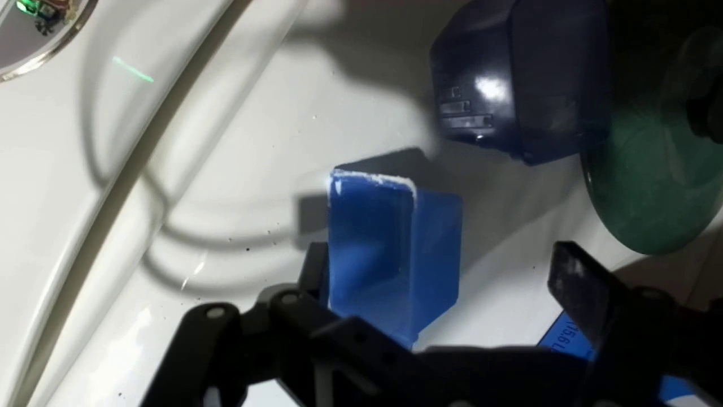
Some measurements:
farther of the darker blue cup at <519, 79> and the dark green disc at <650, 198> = dark green disc
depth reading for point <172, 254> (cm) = 18.7
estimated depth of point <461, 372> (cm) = 8.7
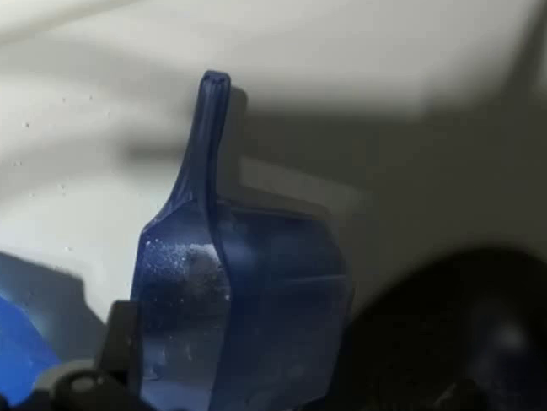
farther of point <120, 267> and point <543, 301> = point <543, 301>
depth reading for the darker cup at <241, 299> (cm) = 20.7
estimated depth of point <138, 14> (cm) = 22.3
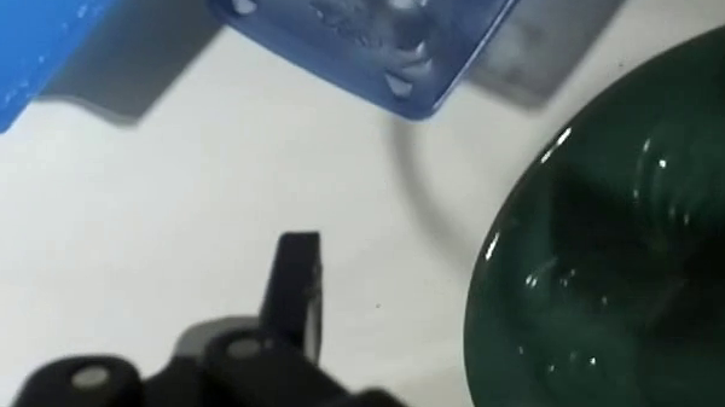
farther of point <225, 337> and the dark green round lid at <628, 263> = dark green round lid at <628, 263>
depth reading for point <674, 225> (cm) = 30.5
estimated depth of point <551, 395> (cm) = 34.2
